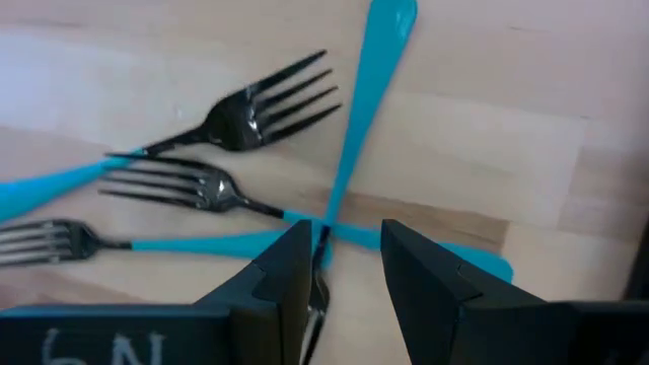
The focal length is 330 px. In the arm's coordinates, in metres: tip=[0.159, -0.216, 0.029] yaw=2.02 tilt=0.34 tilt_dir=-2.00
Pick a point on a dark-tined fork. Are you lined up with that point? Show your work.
Dark-tined fork: pixel (237, 128)
Spot straight below the gripper: (365, 213)
Offset right in the image ~ -0.056 m
Offset up in the image ~ 0.037 m
Image right, in the arm's axes = (cos(yaw), sin(yaw)) = (cos(2.02), sin(2.02)) = (-0.434, 0.901)
Image up, in the arm's axes = (-sin(yaw), cos(yaw)) = (-0.901, -0.434)
Move = offset right * image right + offset up * image up = -0.056 * (-0.434, 0.901) + 0.037 * (-0.901, -0.434) = (-0.009, -0.067) m
Target = tip + move = (0.159, -0.216) + (-0.009, -0.067) = (0.150, -0.283) m
Distance to move = sqrt((-0.009)**2 + (-0.067)**2) = 0.068 m
Lined up (within 0.02 m)? 0.068 >= 0.02, so no
